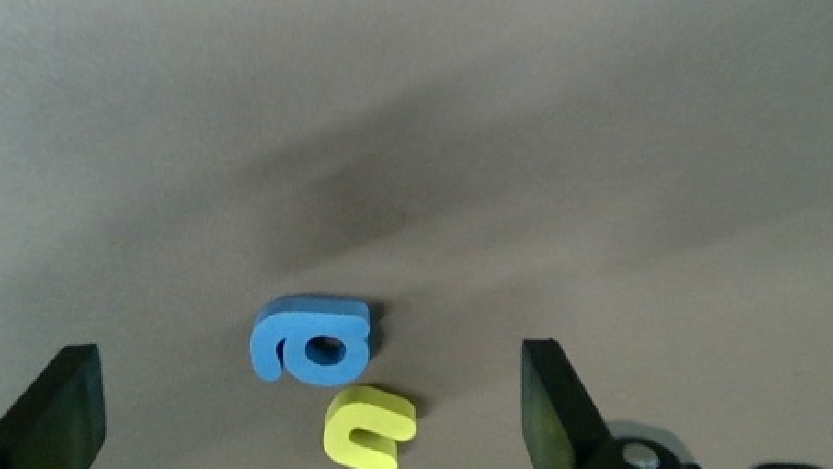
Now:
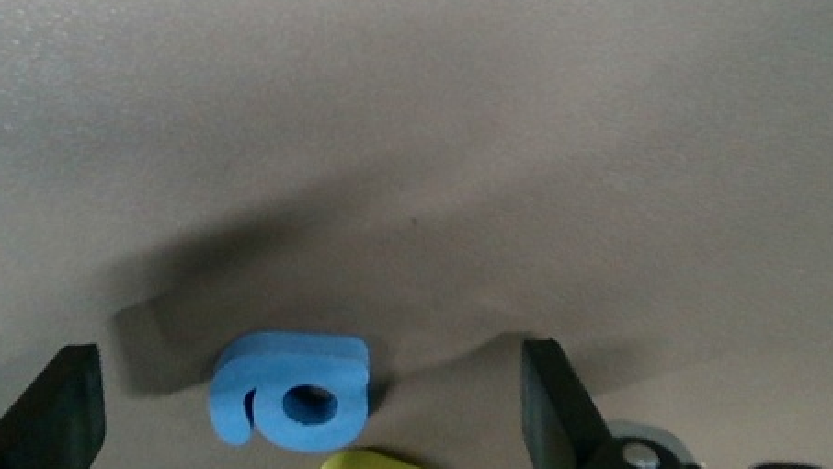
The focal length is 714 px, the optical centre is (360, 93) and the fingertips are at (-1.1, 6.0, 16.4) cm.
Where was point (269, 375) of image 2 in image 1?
[294, 329]
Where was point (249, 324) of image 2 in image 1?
[270, 278]
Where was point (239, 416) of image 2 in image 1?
[272, 359]
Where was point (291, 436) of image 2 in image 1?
[312, 374]
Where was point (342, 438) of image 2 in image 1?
[350, 375]
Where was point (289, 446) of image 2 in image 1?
[311, 381]
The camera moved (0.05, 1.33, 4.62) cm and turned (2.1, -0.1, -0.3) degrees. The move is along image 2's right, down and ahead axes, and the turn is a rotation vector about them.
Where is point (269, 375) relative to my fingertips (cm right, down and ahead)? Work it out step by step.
In image 1: (294, 329)
Lens distortion: small
Corrected for the turn = (294, 329) rotated by (-2.1, 0.1, 0.3) degrees = (293, 358)
Parallax in x = 293 - 269 = 24 px
Pixels from centre = 293 - 360 = -67 px
Depth = (focal length × move right - pixels from centre × move ahead) / parallax = (714 × 0.05 - (-67) × 4.62) / 24 = (35.7 - (-309.54)) / 24 = 345.24 / 24 = 14.4 cm
Right of the camera = (x - centre x) × depth / focal length = (269 - 360) × 14.4 / 714 = -1.8 cm
Down from the camera = (y - centre y) × depth / focal length = (375 - 93) × 14.4 / 714 = 5.7 cm
Offset = (right, down, depth) - fingertips = (-1.8, 5.7, 14.4) - (-1.1, 6.0, 16.4) = (-0.7, -0.3, -2.0) cm
Is that point where the fingertips would close? yes
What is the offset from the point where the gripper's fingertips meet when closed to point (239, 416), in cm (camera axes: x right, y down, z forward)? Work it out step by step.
In image 1: (272, 359)
Lens distortion: small, but the point shifts too little to triangulate reliably
Depth by eye ≈ 14.6 cm
Right of the camera = (x - centre x) × depth / focal length = (239 - 360) × 14.6 / 714 = -2.5 cm
Down from the camera = (y - centre y) × depth / focal length = (416 - 93) × 14.6 / 714 = 6.6 cm
Offset = (right, down, depth) - fingertips = (-2.5, 6.6, 14.6) - (-1.1, 6.0, 16.4) = (-1.4, 0.6, -1.8) cm
Is that point where the fingertips would close? yes
